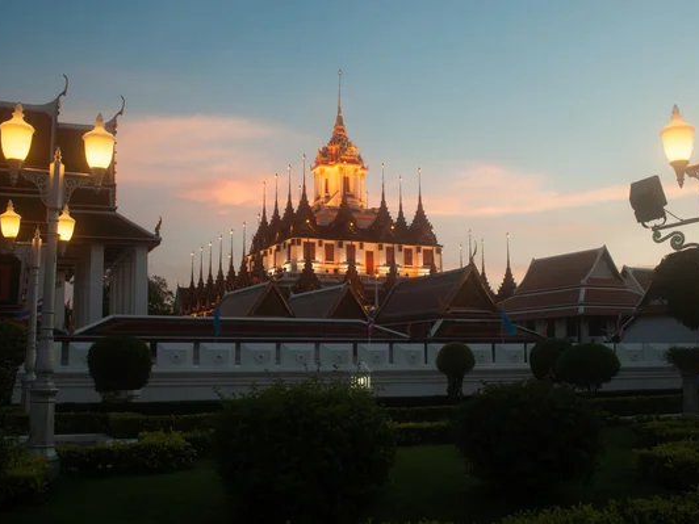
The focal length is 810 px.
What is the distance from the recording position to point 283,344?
20.8 meters

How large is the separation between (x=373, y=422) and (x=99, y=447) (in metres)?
4.50

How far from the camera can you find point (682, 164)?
33.2ft

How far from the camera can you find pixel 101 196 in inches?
1232

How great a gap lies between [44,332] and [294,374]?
11.1 meters

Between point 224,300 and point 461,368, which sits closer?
point 461,368

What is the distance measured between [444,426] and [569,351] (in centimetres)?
561

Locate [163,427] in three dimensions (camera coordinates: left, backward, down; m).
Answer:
(3.36, -14.66, 3.00)

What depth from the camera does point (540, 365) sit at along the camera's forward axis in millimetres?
20351

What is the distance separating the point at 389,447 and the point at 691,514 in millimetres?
2810

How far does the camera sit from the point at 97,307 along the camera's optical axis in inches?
1231

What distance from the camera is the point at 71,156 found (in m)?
31.8

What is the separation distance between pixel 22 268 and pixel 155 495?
16435 mm

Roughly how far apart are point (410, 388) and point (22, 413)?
10.3 m

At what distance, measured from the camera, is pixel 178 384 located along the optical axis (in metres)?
19.5

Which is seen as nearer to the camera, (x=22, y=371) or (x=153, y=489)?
(x=153, y=489)

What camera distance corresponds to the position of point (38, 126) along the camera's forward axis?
3076 centimetres

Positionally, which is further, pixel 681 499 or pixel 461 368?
pixel 461 368

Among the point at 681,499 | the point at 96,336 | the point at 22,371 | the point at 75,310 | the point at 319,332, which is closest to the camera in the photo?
the point at 681,499

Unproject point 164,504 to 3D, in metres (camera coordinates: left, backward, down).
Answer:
(2.00, -8.77, 2.63)

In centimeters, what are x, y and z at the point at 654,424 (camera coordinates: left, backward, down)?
(-537, -1418, 286)

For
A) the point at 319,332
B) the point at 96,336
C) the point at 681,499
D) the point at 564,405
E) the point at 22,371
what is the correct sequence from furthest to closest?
1. the point at 319,332
2. the point at 96,336
3. the point at 22,371
4. the point at 564,405
5. the point at 681,499

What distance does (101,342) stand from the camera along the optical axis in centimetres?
1646
